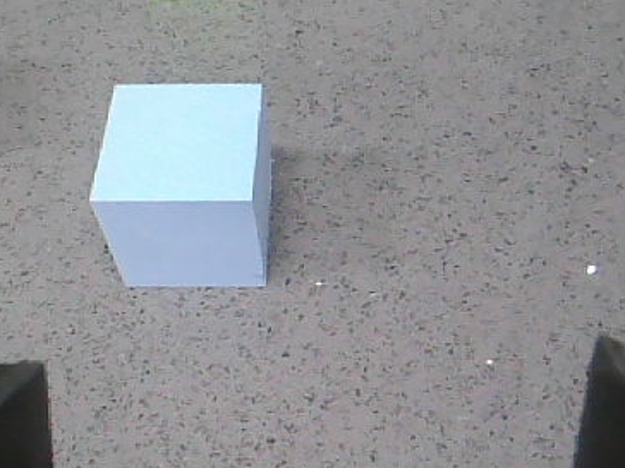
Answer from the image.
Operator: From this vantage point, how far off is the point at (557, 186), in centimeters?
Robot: 37.9
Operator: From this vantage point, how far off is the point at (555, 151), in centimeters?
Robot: 39.0
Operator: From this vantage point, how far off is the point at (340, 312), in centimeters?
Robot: 34.5
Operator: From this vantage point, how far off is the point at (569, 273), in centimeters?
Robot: 35.1
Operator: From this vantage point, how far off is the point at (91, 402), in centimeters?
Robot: 32.7
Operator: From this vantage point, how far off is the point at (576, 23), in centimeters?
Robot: 44.1
